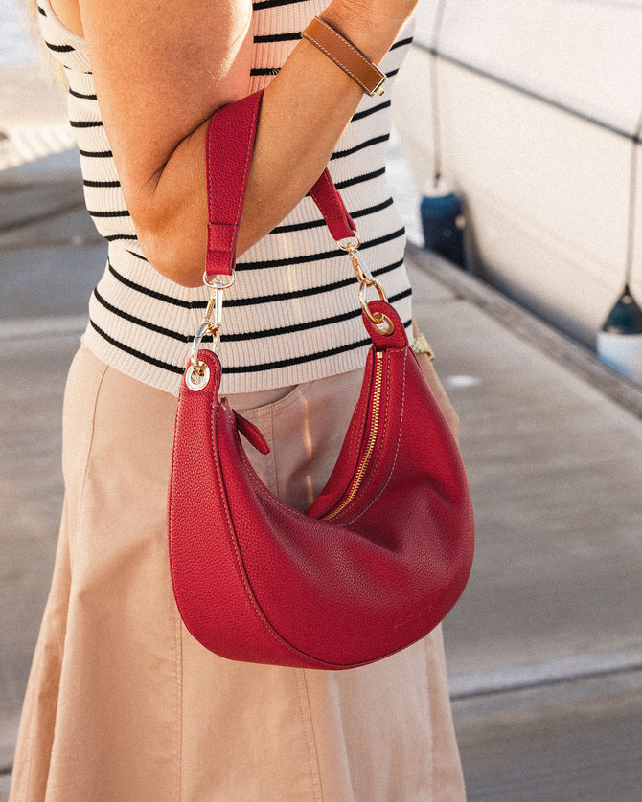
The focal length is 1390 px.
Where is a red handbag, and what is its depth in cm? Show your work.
Pixel: (360, 509)
Edges: (245, 98), (346, 667)
Size in pixels = sqrt((346 - 245)^2 + (667 - 98)^2) = 578 px
Actual size: about 51.5 cm
Distance from the camera = focal length * actual size / size in pixels = 1390 * 51.5 / 578 = 123.8 cm
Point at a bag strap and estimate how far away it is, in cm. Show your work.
Pixel: (234, 185)
Edges: (211, 118), (337, 240)
Size in pixels = sqrt((337 - 211)^2 + (240 - 118)^2) = 175 px
Actual size: about 14.6 cm
Distance from the camera = focal length * actual size / size in pixels = 1390 * 14.6 / 175 = 116.0 cm
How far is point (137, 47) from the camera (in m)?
1.104
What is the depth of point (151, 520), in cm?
140.2
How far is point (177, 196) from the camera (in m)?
1.165
